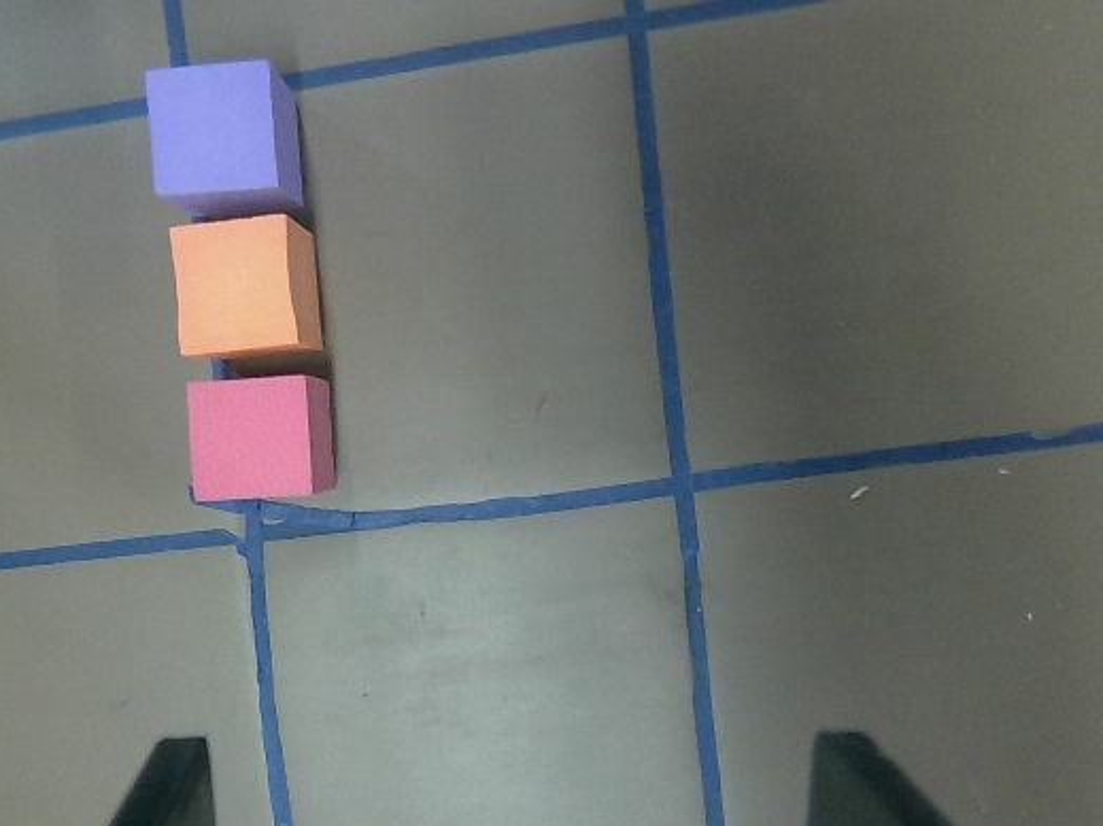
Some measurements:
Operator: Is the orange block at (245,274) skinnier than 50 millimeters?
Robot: No
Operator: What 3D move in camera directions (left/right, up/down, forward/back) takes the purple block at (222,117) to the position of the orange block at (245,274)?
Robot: Right 9 millimeters, down 71 millimeters and forward 11 millimeters
